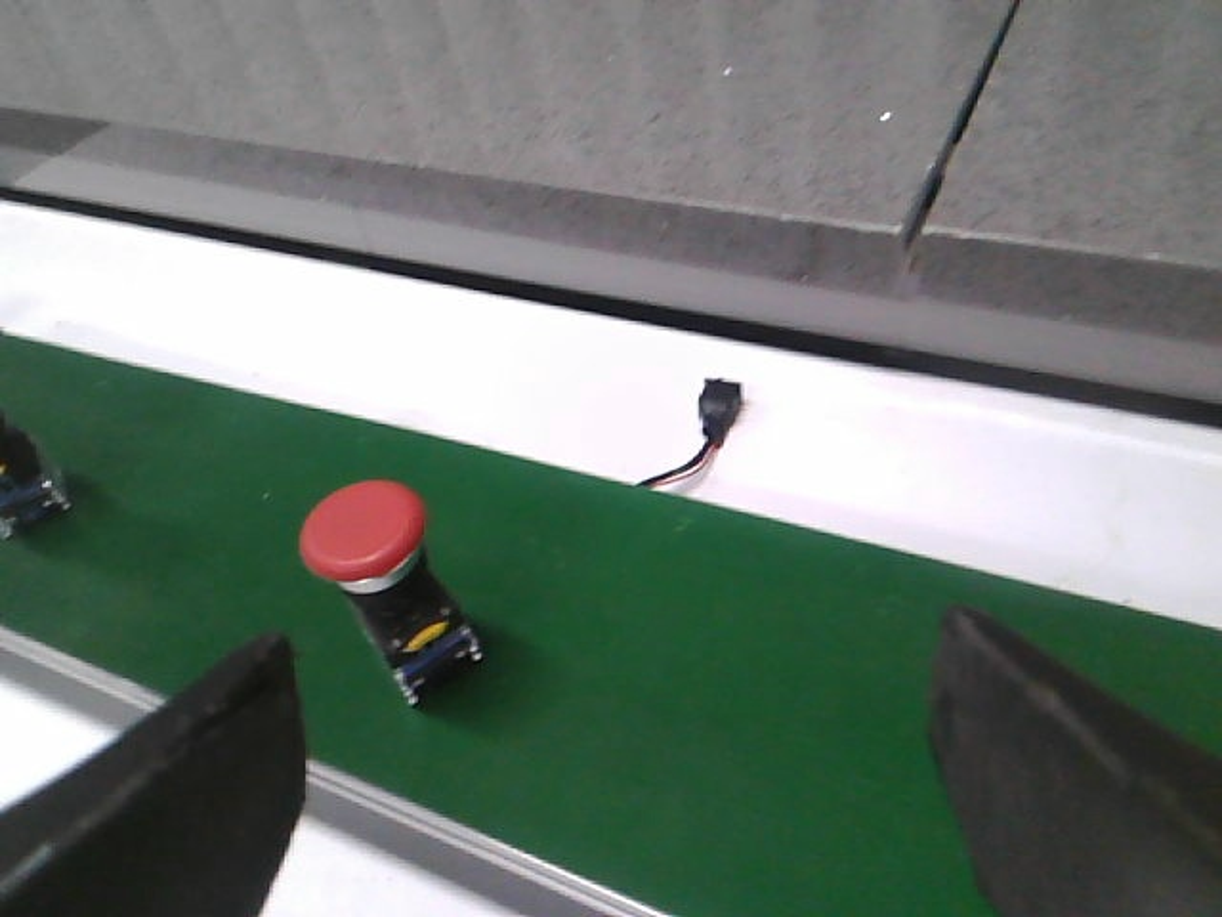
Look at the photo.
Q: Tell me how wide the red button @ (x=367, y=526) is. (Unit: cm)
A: My estimate is 3.5 centimetres.
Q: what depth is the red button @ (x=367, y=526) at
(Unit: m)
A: Its depth is about 0.272 metres.
